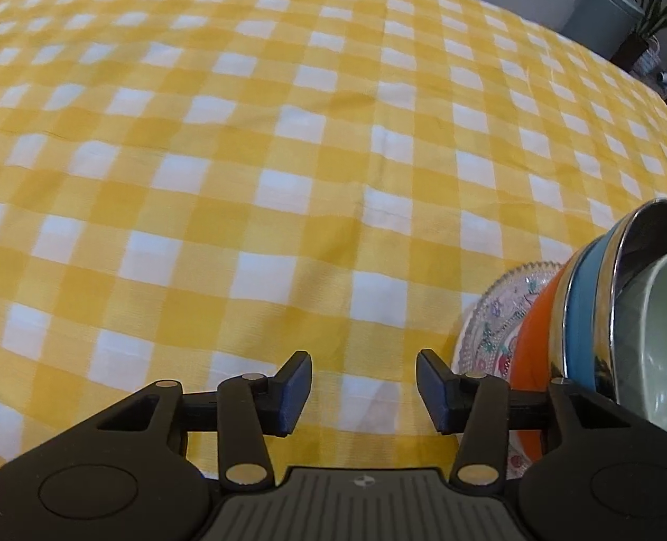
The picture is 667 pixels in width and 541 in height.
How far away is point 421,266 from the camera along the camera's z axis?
0.713ft

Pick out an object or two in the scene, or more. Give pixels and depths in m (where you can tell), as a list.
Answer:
- blue bowl (586, 314): 0.102 m
- orange bowl (536, 335)
- patterned glass plate (494, 325)

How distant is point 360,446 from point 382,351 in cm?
4.8

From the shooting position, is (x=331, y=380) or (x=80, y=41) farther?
(x=80, y=41)

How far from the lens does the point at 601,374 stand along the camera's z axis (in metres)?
0.091

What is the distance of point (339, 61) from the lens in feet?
0.929

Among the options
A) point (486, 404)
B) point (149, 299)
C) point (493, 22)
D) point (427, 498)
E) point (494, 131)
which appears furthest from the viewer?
point (493, 22)

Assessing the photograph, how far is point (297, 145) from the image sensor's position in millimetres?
238

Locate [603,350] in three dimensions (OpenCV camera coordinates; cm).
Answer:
(7.7, 2.3, 9.2)

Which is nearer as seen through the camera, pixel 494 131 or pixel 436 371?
pixel 436 371

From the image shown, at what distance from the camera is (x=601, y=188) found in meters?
0.287

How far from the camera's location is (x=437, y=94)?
0.943 feet

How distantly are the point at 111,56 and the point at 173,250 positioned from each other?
7.76 inches

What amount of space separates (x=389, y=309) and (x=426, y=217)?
6.6cm

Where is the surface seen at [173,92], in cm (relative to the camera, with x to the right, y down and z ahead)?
(-11.4, -12.3, 24.0)

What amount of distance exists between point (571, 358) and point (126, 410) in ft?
0.408

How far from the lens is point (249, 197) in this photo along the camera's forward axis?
21.6 cm

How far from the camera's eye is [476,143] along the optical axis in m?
0.271
